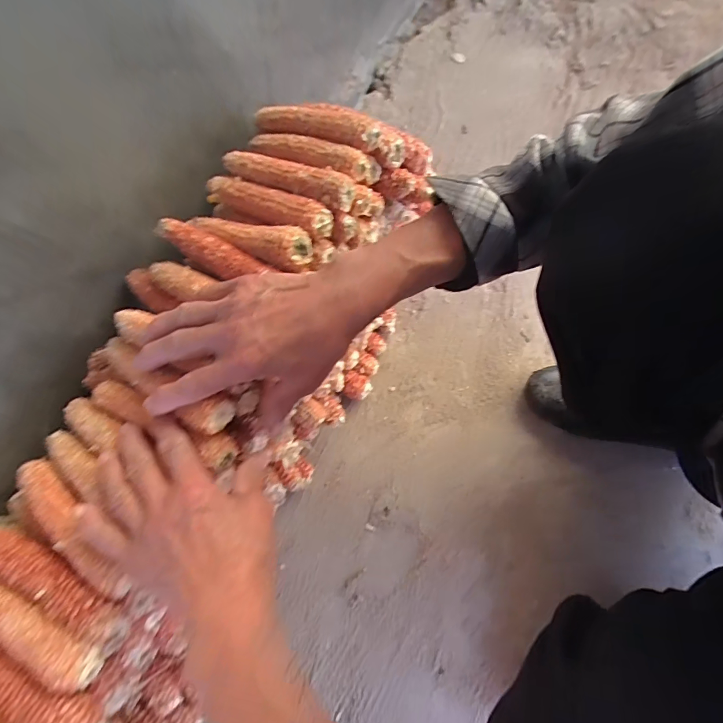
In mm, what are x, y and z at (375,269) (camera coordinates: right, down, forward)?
(9, -61, 274)

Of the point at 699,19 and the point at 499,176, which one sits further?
the point at 699,19

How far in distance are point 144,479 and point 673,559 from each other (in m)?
0.527

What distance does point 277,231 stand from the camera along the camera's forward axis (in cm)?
31.9

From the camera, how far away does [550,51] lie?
2.278 feet

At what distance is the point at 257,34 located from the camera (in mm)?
416

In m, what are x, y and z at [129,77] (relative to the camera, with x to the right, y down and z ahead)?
(-0.184, -0.225, 0.325)

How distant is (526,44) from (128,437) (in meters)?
0.824

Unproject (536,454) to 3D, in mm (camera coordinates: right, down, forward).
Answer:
(208, 111, 490)

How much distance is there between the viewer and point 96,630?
0.266m

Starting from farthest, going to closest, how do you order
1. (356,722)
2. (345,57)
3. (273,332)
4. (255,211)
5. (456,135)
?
(456,135)
(345,57)
(356,722)
(255,211)
(273,332)

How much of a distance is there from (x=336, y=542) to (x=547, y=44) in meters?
0.853

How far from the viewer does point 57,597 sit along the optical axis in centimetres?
27.3

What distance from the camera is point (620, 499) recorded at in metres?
0.473

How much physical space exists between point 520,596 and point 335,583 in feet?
0.654

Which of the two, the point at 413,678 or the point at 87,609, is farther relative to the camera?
the point at 413,678

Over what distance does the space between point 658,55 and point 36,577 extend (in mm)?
1052

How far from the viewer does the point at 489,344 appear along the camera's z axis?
538 millimetres

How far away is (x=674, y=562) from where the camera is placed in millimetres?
442

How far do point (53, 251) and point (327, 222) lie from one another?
0.712 feet

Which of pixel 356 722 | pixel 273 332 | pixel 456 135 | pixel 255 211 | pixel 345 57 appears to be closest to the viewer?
pixel 273 332

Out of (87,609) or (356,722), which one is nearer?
(87,609)

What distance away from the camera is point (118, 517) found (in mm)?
267
